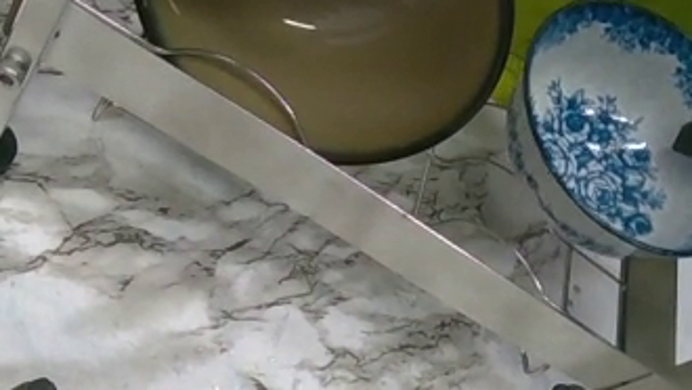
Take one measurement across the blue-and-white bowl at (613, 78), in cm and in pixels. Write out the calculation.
Real size ~ 11.2 cm
Opposite edges: (595, 0), (652, 253)
Apparent size = sqrt((652 - 595)**2 + (253 - 0)**2) = 259 px
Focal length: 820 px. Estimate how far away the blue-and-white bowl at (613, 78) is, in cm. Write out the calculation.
Depth = focal length * real size / apparent size = 820 * 11.2 / 259 = 35.5 cm
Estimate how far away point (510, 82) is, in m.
0.398
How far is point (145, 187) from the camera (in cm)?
32.0
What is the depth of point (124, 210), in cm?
31.2
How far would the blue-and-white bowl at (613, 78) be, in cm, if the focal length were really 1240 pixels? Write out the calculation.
Depth = focal length * real size / apparent size = 1240 * 11.2 / 259 = 53.6 cm
